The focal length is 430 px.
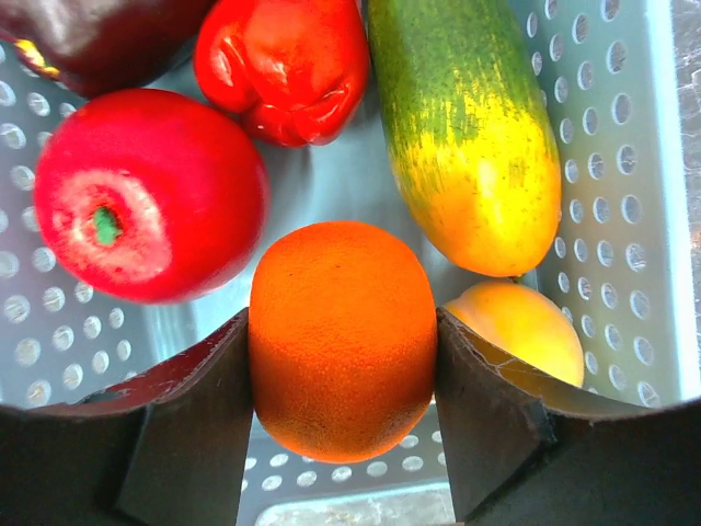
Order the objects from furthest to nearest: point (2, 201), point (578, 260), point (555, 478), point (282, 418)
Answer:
point (578, 260) → point (2, 201) → point (282, 418) → point (555, 478)

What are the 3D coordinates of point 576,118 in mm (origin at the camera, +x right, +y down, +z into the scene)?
(78, -50, 146)

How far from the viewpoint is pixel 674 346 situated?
0.121 meters

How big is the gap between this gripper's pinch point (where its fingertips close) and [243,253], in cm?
4.3

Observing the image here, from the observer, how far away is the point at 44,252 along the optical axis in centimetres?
15.2

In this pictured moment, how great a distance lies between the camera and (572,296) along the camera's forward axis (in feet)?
0.554

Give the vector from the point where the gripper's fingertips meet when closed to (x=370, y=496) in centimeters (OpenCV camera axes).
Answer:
(1.0, 7.2, 1.3)

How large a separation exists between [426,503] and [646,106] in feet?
0.644

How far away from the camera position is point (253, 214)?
153mm

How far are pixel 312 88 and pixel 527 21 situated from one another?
91mm

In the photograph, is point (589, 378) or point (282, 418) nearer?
point (282, 418)

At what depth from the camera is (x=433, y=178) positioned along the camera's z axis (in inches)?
5.44

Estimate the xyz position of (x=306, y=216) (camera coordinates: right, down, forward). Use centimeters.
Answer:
(-2.1, -2.2, 20.1)

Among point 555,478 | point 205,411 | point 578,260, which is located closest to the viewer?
point 555,478

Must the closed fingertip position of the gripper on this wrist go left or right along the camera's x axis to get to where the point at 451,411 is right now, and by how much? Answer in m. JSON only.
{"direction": "right", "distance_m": 0.029}

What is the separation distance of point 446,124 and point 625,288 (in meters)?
0.078

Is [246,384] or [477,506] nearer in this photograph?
[477,506]

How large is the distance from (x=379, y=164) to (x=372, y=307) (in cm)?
10.0

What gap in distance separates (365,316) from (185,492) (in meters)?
0.056

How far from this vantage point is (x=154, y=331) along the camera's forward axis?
204 millimetres

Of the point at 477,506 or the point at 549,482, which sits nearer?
the point at 549,482

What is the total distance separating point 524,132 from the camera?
13.3 cm

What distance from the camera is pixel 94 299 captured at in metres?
0.172

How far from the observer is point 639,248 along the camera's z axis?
12.9 centimetres

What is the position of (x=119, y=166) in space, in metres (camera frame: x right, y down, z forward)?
(-0.070, -0.030, 0.129)

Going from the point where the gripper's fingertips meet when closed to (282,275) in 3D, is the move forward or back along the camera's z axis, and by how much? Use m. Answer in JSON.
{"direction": "back", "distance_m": 0.031}

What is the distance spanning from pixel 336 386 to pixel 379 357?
13 millimetres
